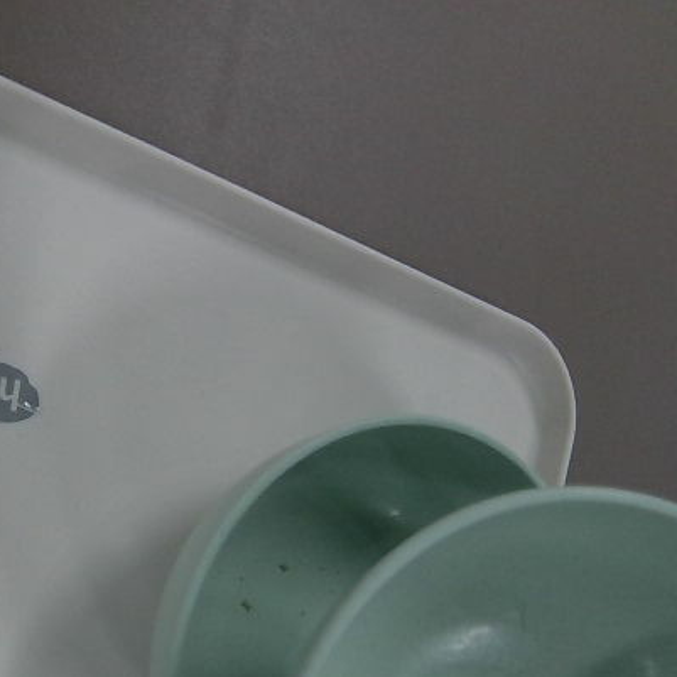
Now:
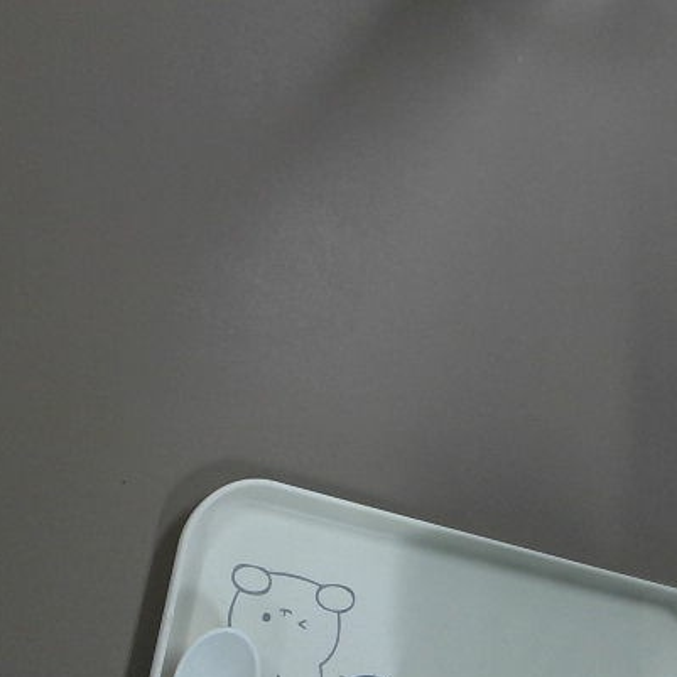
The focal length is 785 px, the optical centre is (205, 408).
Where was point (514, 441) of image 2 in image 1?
[293, 65]
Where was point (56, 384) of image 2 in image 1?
out of view
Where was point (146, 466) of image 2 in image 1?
out of view
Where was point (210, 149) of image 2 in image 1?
out of view
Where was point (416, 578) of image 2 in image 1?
[98, 229]
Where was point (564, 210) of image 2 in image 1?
out of view
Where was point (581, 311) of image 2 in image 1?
out of view
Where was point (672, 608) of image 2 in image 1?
[510, 351]
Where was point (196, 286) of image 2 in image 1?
out of view
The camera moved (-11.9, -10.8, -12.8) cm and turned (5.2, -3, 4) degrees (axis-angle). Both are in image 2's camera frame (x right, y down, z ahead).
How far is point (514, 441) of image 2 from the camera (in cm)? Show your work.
In image 1: (293, 65)
Lens distortion: small
With the camera's turn undone = (293, 65) rotated by (-5.2, 3, -4) degrees = (310, 138)
Parallax in y = 138 − 441 = -303 px
Pixels from centre = 138 − 408 = -270 px
Depth = (focal length × move down − pixels from centre × move ahead) ÷ parallax = (785 × (-10.8) − (-270) × (-12.8)) ÷ (-303) = (-8478 − 3456) ÷ (-303) = -11934 ÷ (-303) = 39.4 cm
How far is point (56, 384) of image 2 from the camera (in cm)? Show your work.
In image 1: out of view, so can't triangulate
Estimated depth ≈ 31.9 cm
